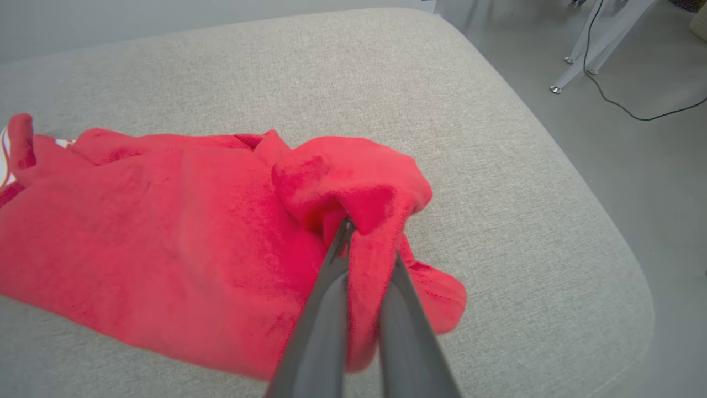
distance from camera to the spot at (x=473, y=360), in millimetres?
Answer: 163 mm
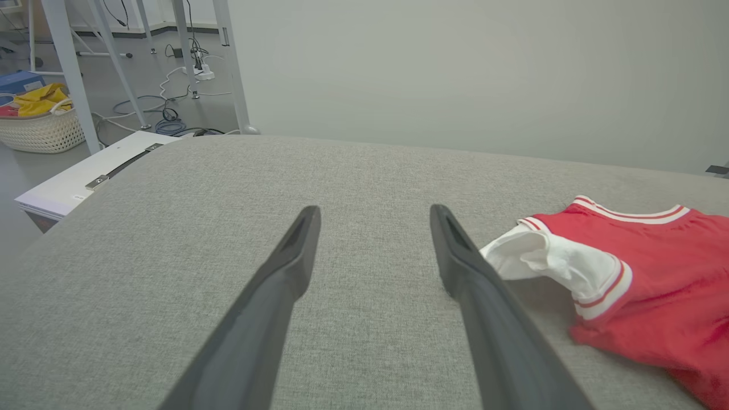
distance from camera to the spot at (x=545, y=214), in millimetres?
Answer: 286 mm
